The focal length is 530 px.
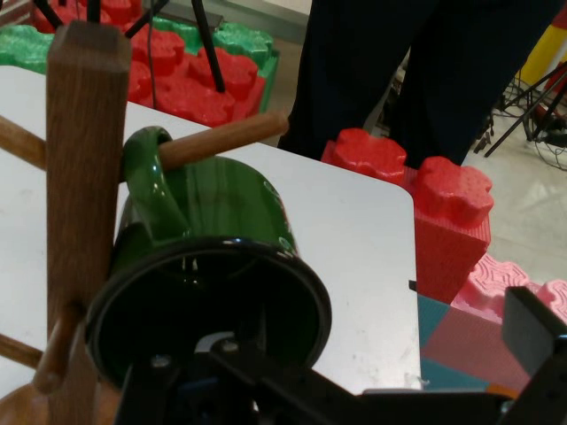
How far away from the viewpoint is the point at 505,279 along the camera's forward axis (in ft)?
3.225

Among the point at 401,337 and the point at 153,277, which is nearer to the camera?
the point at 153,277

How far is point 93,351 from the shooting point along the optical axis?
19.5cm

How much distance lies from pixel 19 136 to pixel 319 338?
13.0 centimetres

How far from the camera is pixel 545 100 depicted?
2444 millimetres

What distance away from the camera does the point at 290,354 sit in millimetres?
228

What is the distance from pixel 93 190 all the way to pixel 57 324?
0.199ft

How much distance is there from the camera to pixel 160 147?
186 mm

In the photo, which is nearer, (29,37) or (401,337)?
(401,337)

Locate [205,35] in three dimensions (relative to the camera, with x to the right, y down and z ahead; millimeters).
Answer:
(-127, -289, 879)

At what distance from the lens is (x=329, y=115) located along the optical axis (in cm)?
102.4

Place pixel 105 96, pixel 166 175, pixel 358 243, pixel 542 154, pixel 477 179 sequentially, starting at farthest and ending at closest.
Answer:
pixel 542 154 → pixel 477 179 → pixel 358 243 → pixel 166 175 → pixel 105 96

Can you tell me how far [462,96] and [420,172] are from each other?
0.159 meters

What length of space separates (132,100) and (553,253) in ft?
4.808

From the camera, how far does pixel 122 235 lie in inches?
8.35

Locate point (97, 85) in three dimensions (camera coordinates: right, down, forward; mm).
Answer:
(-54, -37, 157)

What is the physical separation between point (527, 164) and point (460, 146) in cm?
135.7

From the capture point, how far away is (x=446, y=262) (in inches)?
35.09

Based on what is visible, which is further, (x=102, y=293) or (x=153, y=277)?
(x=153, y=277)

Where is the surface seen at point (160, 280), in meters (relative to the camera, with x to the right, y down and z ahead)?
(-0.060, 0.033, 0.264)

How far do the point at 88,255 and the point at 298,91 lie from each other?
89.2cm

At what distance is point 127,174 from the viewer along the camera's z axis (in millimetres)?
181

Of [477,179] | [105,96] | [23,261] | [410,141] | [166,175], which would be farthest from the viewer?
[410,141]
